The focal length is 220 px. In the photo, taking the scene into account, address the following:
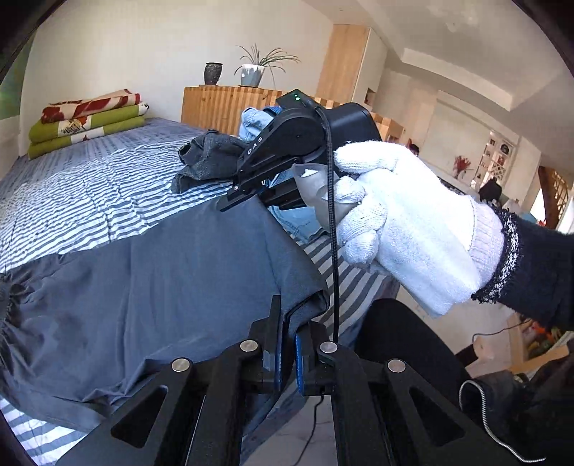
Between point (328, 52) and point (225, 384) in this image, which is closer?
point (225, 384)

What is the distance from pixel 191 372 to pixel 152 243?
182mm

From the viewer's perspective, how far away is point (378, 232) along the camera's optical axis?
0.139 metres

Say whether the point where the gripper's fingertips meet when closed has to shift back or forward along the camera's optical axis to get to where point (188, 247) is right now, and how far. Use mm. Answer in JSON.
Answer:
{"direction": "forward", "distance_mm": 65}

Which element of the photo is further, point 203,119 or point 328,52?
point 328,52

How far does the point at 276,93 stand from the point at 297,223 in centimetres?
75.1

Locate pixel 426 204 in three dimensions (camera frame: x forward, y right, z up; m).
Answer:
(0.121, 0.088, 0.023)

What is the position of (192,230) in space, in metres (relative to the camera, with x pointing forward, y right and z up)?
(0.213, -0.099, 0.011)

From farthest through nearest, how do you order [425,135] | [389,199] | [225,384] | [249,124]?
[425,135] > [249,124] > [389,199] > [225,384]

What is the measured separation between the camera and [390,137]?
68.5cm

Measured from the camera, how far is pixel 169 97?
1371 mm

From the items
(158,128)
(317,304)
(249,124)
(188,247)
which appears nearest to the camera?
(317,304)

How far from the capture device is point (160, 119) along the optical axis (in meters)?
1.410

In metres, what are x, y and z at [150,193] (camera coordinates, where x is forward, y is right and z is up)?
(0.416, -0.309, 0.106)

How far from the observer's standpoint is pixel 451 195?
11.5 centimetres

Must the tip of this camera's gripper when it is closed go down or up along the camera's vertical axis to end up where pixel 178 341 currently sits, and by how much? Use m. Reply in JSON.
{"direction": "down", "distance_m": 0.039}

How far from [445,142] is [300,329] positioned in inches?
191.06

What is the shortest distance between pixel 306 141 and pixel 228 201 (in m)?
0.113

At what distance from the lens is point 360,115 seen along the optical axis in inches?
5.62

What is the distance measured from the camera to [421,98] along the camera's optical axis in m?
3.155

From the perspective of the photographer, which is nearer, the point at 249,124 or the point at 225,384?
the point at 225,384

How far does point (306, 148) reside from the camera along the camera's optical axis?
0.602ft

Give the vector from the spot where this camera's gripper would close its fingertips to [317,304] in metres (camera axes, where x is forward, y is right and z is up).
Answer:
(-0.025, 0.014, 0.003)

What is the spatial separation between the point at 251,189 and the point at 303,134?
86mm

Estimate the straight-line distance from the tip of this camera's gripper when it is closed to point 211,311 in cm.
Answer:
6.4

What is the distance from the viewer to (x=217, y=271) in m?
0.174

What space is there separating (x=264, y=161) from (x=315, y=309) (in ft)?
0.490
